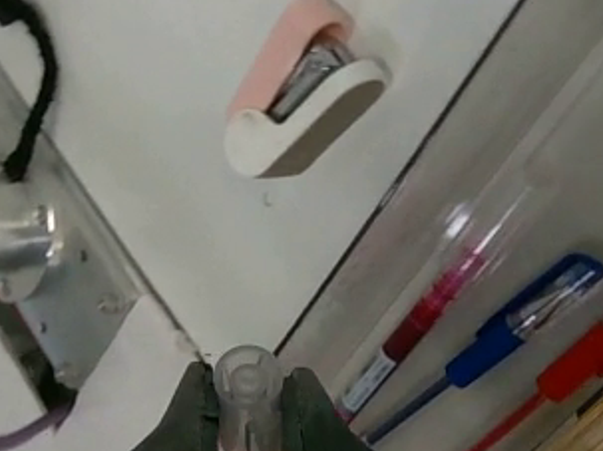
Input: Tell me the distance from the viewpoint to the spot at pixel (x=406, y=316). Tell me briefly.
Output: Roughly 28.6 centimeters from the viewpoint.
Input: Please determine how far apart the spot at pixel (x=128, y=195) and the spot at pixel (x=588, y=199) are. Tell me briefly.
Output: Approximately 22.1 centimeters.
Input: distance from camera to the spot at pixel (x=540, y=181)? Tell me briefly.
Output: Roughly 25.4 centimeters from the viewpoint.
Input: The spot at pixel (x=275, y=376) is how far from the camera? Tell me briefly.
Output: The camera is 13.3 centimeters from the spot at pixel (x=275, y=376).
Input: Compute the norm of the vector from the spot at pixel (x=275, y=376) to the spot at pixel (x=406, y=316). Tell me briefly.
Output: About 15.9 centimeters apart.
